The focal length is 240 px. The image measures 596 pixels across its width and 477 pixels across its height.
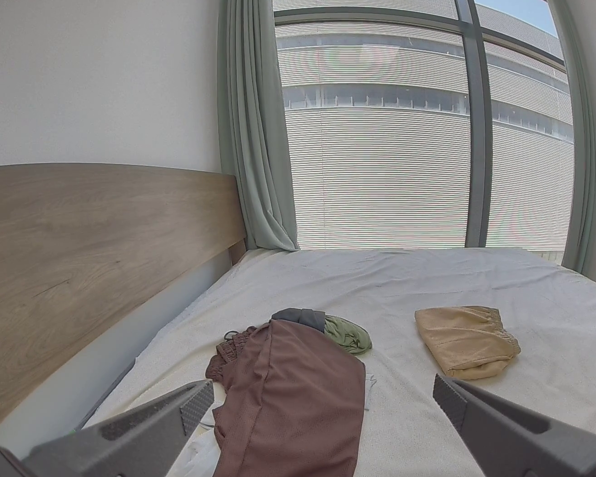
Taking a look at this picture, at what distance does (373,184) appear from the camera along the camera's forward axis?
1475mm

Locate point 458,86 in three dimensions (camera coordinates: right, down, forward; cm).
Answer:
(110.7, -113.1, 131.0)

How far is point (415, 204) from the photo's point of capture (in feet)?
4.90

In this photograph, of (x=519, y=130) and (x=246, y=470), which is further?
(x=519, y=130)

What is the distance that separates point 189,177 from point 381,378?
3.182 feet

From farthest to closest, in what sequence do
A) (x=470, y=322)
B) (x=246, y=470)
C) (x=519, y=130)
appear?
(x=519, y=130) → (x=470, y=322) → (x=246, y=470)

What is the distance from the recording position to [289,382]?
0.36m

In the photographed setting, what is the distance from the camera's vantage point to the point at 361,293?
0.81 meters

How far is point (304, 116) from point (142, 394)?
1.54 meters

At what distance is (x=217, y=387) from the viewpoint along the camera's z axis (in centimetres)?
40.3

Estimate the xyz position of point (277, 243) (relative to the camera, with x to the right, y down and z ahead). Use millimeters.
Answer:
(-125, 28, 1423)

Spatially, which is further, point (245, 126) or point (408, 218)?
point (408, 218)

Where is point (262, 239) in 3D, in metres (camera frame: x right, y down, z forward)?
(-0.217, 0.002, 1.429)

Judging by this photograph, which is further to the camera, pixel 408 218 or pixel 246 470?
pixel 408 218

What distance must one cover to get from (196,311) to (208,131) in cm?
94.1

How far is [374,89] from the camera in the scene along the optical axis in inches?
53.52

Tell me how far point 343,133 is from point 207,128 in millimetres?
803

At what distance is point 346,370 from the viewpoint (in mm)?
418

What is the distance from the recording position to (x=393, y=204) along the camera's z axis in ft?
4.91

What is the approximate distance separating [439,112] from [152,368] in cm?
197.5

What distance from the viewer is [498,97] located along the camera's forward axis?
1.20 m

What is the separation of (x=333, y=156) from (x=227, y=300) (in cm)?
108.8

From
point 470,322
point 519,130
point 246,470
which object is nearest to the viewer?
point 246,470
